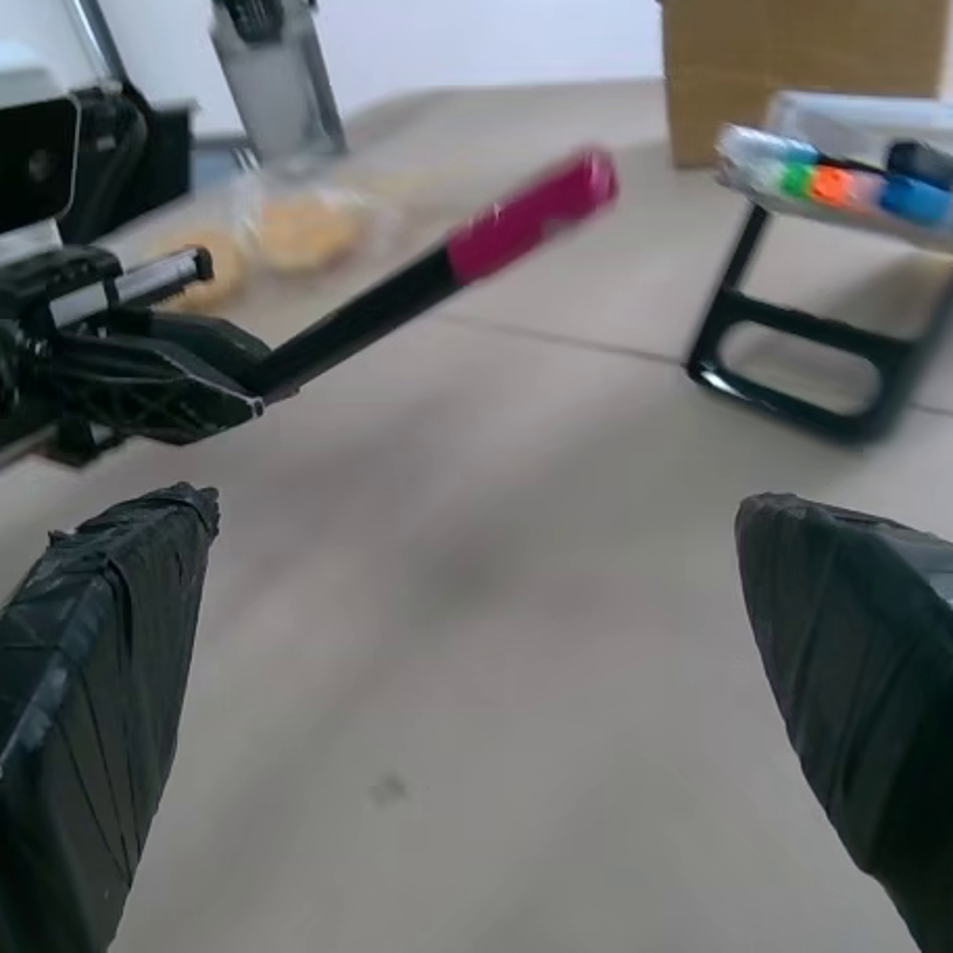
Test: the pink cap width greater than 3 centimetres? True or false?
false
What is the length of the pink cap at its widest or tallest, whichever is longer? A rough figure will do. Say it as you would aloud.
four centimetres
